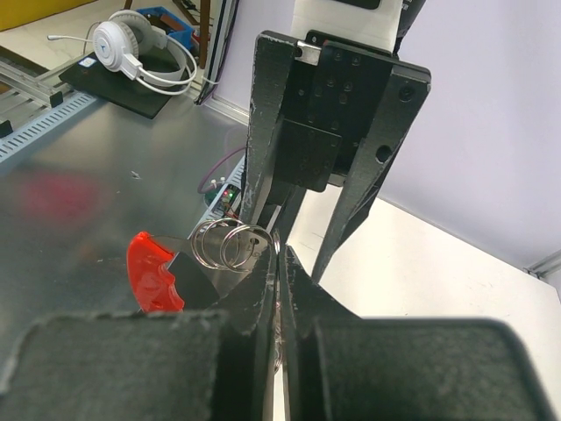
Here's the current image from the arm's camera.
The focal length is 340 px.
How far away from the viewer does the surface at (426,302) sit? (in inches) 28.0 in
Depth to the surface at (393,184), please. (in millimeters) 933 mm
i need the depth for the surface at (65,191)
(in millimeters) 582 mm
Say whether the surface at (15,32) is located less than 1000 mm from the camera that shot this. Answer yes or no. no
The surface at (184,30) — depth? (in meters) 2.200 m
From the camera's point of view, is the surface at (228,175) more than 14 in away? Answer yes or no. yes
